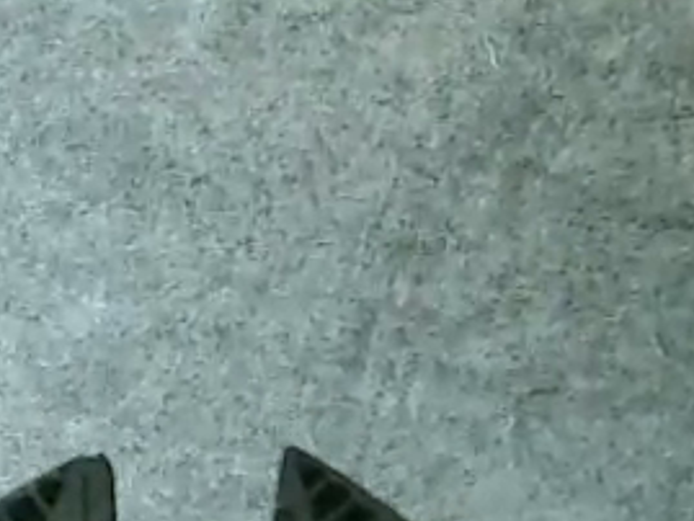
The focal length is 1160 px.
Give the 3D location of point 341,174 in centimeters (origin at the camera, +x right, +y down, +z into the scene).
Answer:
(-0.1, -2.1, 28.4)

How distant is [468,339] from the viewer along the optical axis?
283 millimetres

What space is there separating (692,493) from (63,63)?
181 millimetres

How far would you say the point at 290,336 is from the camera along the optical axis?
0.924ft

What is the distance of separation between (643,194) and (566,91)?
30 mm

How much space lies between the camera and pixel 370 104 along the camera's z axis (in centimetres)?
28.4

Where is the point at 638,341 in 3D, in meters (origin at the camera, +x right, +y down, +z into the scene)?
(0.067, 0.019, 0.283)

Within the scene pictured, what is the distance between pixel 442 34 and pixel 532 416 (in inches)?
3.66

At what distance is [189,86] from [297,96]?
27 mm

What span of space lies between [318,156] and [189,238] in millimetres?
37

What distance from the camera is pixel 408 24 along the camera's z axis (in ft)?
0.939

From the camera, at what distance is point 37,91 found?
0.930 ft

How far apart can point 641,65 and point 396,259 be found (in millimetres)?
72

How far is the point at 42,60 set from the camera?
0.284 metres

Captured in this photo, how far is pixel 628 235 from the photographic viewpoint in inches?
11.20

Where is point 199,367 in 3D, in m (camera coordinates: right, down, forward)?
(-0.036, 0.026, 0.281)

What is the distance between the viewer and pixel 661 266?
284mm

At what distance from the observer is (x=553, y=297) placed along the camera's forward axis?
284mm
